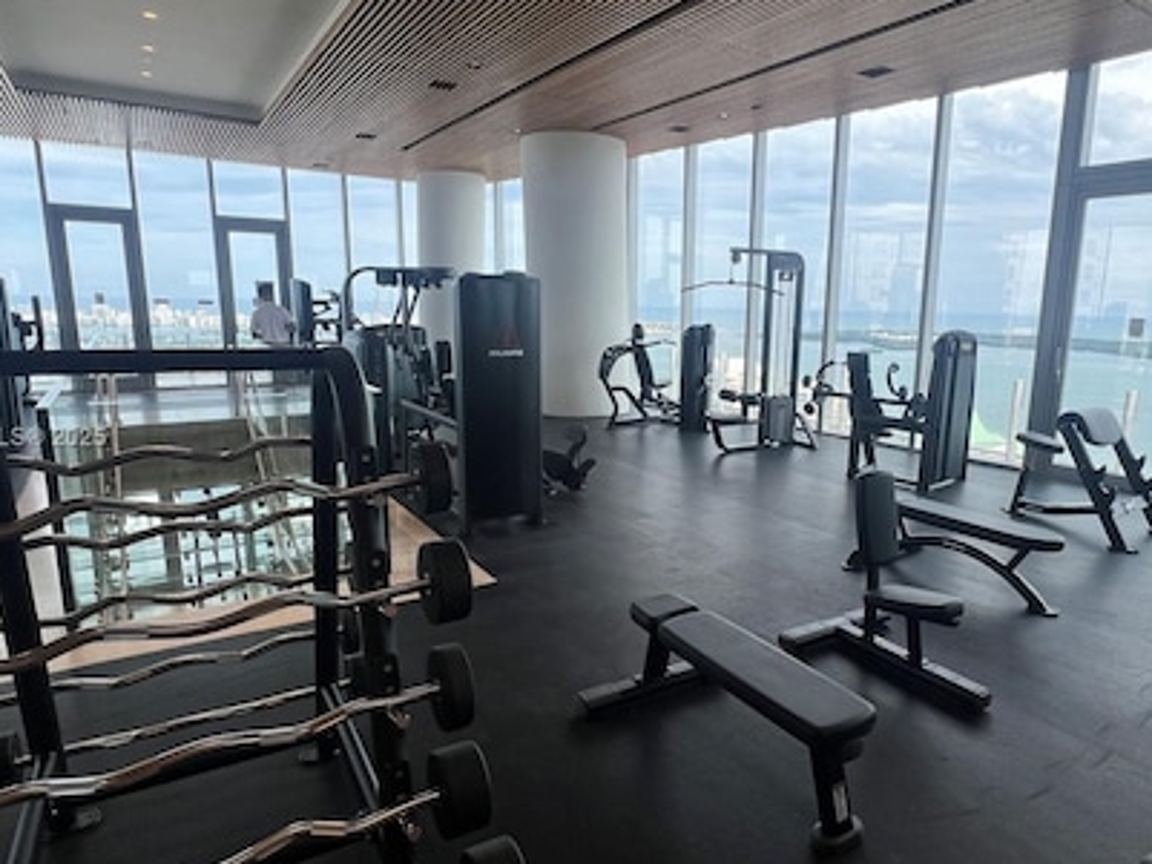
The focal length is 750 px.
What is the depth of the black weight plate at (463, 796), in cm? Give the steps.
Edges: (453, 743), (467, 835)
True span ≈ 18.3 cm
Span in pixels = √((467 − 453)² + (835 − 743)²) = 93 px
Distance from the camera = focal length × true span ÷ span in pixels = 750 × 18.3 ÷ 93 = 147.6 cm
